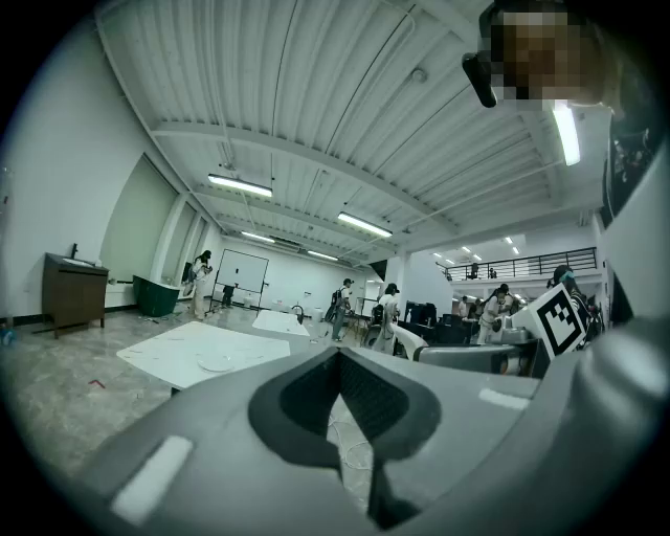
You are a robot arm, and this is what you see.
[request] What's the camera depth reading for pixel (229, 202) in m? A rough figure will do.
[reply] 3.5
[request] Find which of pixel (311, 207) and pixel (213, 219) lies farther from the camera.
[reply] pixel (213, 219)
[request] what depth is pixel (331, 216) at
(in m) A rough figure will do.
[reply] 3.5
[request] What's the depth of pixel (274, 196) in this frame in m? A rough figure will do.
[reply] 3.0
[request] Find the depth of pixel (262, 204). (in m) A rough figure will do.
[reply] 3.3
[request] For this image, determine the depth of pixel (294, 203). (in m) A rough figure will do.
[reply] 3.2
